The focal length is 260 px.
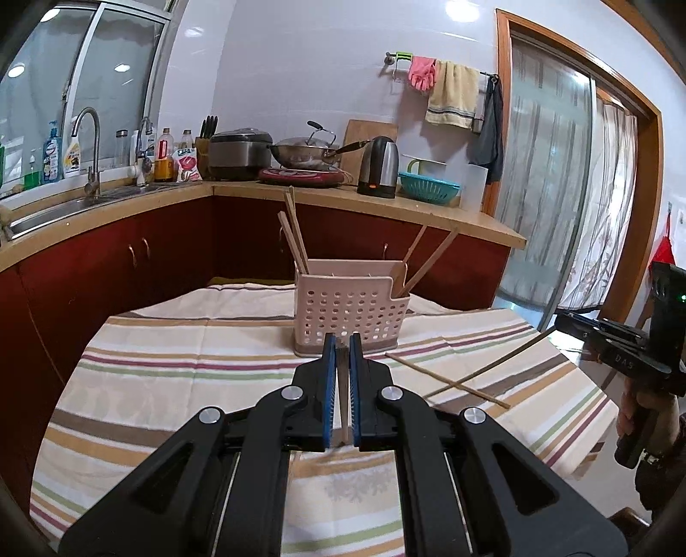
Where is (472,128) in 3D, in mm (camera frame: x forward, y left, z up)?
(1016, -617, 711)

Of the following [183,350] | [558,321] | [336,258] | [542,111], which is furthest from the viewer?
[542,111]

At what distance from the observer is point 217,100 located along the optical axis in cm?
129.3

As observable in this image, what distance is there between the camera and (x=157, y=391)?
0.913ft

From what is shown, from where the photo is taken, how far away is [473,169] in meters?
0.97

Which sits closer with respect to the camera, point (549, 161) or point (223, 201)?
point (223, 201)

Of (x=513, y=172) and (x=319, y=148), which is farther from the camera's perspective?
(x=513, y=172)

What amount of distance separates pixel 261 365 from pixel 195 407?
0.13 meters

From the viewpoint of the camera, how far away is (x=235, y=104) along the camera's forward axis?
1285 mm

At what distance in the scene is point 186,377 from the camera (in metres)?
0.32

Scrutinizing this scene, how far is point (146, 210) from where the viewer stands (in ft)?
1.97

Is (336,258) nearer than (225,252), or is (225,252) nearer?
(336,258)

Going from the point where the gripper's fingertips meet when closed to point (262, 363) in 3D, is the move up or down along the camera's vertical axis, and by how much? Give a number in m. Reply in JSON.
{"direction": "down", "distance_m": 0.099}

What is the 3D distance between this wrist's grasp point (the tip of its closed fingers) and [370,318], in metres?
0.28

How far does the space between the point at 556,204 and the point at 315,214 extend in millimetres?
1500

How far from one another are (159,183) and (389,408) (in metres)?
1.31

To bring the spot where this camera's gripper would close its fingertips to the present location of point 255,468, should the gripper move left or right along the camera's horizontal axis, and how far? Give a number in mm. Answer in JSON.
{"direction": "left", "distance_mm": 18}

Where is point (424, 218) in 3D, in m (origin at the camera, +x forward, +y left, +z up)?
(0.752, -0.240, 0.174)

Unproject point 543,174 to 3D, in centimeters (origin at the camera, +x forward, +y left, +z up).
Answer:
(119.8, -123.0, 63.5)

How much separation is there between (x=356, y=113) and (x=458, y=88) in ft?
1.76

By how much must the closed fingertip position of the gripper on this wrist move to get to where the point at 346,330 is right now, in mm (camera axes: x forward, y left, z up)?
(273, -5, -47)

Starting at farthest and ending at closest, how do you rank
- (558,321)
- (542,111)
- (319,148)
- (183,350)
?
(542,111) > (319,148) > (183,350) > (558,321)

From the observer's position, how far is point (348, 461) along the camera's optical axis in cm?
25.1

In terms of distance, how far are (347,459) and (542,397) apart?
36.7cm

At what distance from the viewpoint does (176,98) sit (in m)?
1.01

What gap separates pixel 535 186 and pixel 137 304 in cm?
202.5

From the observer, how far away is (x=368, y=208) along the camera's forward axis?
2.577ft
